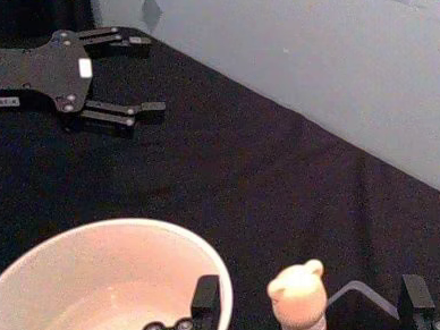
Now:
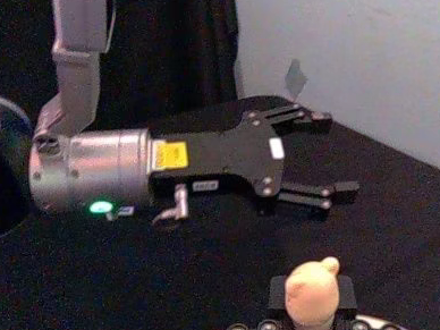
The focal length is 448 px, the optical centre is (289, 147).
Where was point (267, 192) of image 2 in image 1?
[68, 108]
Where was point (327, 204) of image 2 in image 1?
[130, 122]
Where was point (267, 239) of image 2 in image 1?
[96, 164]
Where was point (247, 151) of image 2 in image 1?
[53, 69]
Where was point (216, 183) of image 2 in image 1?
[16, 99]
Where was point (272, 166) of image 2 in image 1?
[78, 84]
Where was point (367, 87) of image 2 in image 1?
[217, 23]
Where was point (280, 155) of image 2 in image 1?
[88, 75]
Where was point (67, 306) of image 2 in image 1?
out of view
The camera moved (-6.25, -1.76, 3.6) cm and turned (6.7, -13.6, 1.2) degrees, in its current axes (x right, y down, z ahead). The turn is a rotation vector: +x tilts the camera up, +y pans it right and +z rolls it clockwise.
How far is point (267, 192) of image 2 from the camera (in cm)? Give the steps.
In image 1: (68, 108)
Lens distortion: small
With the camera's turn undone = (68, 108) rotated by (-6.7, 13.6, -1.2) degrees = (189, 165)
Parallax in x = 189 - 267 = -78 px
Pixels from centre = 189 - 289 = -100 px
Depth = (focal length * move right - pixels from centre * move ahead) / parallax = (448 * (-6.25) - (-100) * 3.6) / (-78) = (-2800 - (-360)) / (-78) = -2440 / (-78) = 31.3 cm
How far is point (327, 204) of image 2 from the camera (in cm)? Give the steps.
In image 1: (130, 122)
Lens distortion: small
With the camera's turn undone = (130, 122) rotated by (-6.7, 13.6, -1.2) degrees = (242, 177)
Parallax in x = 242 - 327 = -85 px
Pixels from centre = 242 - 289 = -47 px
Depth = (focal length * move right - pixels from centre * move ahead) / parallax = (448 * (-6.25) - (-47) * 3.6) / (-85) = (-2800 - (-169.2)) / (-85) = -2630.8 / (-85) = 31.0 cm
